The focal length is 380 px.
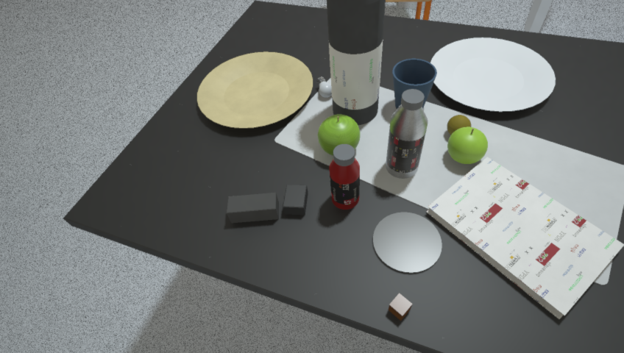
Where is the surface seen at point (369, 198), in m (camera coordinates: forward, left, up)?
(0.608, -0.093, -0.036)

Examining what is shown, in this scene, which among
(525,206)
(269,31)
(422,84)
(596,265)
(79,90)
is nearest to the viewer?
(596,265)

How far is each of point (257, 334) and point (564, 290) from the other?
1044 mm

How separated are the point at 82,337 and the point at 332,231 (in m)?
1.24

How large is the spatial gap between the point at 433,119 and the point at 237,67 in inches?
17.21

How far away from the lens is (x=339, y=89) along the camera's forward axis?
656mm

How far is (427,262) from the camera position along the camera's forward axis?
20.84 inches

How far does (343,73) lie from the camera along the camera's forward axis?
62.3 centimetres

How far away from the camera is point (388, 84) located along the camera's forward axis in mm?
775

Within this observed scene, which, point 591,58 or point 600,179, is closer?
point 600,179

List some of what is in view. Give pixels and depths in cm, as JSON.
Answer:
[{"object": "bottle", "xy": [406, 135], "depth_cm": 54.6}, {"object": "bulb", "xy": [324, 87], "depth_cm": 74.4}, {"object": "box", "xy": [253, 207], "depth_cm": 57.9}, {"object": "book", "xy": [525, 234], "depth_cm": 52.8}]

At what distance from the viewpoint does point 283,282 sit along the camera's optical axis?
1.752 ft

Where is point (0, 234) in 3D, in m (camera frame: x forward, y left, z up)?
(1.652, 1.367, -0.253)

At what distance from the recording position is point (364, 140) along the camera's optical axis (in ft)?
2.25

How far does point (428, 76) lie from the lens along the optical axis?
69.0 centimetres

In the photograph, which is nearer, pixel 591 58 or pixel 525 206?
pixel 525 206

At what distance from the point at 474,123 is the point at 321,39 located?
0.41 meters

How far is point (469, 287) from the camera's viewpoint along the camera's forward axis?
50.7cm
